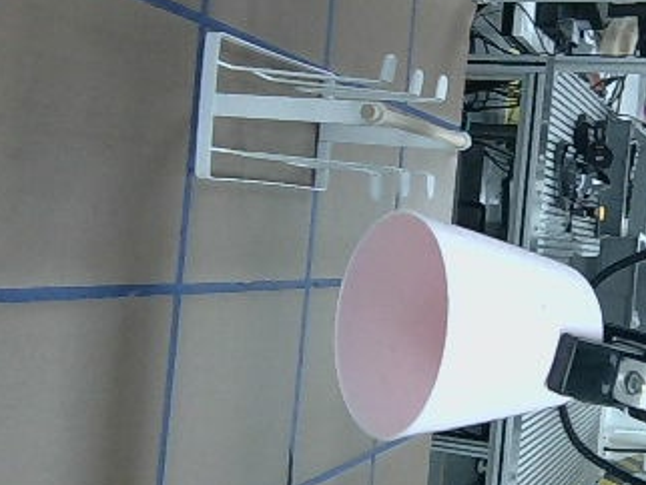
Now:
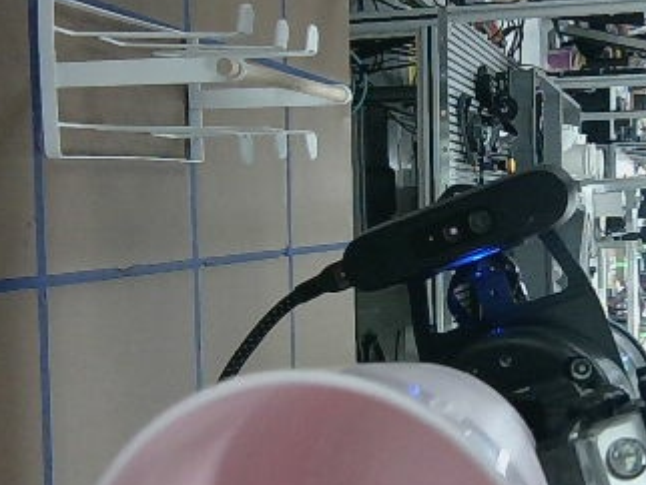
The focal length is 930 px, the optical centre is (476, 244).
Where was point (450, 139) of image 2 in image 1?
[544, 182]
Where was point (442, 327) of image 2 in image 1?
moved
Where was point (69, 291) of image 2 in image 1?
[199, 300]
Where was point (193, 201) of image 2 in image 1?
[312, 226]
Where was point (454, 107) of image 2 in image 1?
[552, 152]
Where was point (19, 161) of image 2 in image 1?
[173, 179]
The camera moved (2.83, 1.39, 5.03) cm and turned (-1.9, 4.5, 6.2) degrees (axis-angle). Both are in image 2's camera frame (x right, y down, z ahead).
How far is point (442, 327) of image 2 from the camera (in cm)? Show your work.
In image 1: it moved, so can't triangulate
Depth by eye ≈ 33.1 cm
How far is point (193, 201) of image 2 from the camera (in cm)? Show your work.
In image 1: (312, 226)
Lens distortion: small
Corrected for the turn = (312, 226) rotated by (1.9, -4.5, -6.2) degrees = (233, 217)
Parallax in x = 233 − 193 = 40 px
Pixels from centre = 233 − 476 = -243 px
Depth = (focal length × move right − pixels from centre × move ahead) ÷ parallax = (930 × 2.83 − (-243) × 5.03) ÷ 40 = (2631.9 − (-1222.29)) ÷ 40 = 3854.19 ÷ 40 = 96.4 cm
